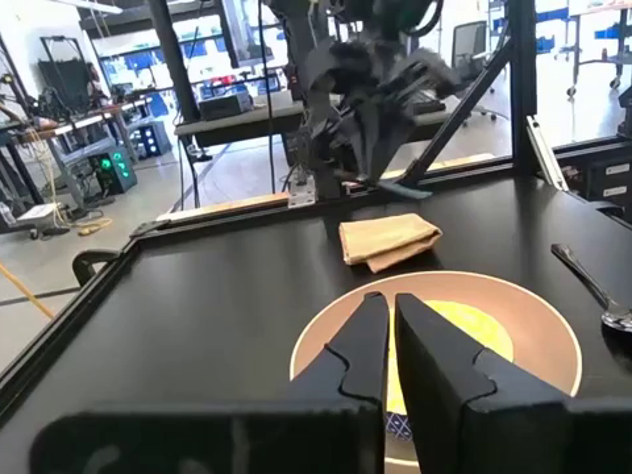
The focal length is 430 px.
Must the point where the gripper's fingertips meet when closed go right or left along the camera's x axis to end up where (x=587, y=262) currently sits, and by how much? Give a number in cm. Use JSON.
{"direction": "right", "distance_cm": 28.5}

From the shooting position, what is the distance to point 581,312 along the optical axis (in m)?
0.382

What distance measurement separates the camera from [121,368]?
1.558 ft

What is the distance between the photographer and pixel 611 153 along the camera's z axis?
727mm

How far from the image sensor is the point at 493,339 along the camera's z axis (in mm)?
291

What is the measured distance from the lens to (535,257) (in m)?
0.486

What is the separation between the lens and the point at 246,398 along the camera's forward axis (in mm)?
386

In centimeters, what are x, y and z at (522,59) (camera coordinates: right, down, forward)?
(34.0, -29.3, 67.5)

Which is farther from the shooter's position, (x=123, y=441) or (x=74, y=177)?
(x=74, y=177)

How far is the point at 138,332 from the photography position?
0.533 meters

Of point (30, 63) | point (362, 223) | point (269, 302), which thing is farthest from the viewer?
point (30, 63)

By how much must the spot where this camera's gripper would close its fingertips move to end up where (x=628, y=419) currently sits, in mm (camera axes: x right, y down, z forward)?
(6, -5, -76)

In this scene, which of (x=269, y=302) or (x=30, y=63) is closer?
(x=269, y=302)

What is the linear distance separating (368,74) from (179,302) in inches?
14.72

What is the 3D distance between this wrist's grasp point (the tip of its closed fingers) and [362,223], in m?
0.529

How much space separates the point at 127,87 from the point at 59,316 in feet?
15.865

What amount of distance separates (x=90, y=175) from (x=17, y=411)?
15.828 feet

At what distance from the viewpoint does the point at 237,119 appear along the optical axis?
44.45 inches

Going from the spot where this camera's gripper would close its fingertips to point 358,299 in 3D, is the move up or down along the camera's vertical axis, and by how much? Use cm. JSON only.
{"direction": "down", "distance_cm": 4.0}

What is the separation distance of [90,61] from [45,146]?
3.429ft

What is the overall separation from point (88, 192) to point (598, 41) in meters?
5.117

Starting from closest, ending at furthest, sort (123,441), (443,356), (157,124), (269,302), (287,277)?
(123,441), (443,356), (269,302), (287,277), (157,124)

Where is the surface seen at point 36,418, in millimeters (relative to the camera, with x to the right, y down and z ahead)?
(-268, 175, 430)

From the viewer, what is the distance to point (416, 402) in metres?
0.082

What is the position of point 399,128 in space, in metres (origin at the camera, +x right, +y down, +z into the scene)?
(0.086, -0.111, 0.429)

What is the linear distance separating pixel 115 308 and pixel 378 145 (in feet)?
1.400

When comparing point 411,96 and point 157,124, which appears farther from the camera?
point 157,124
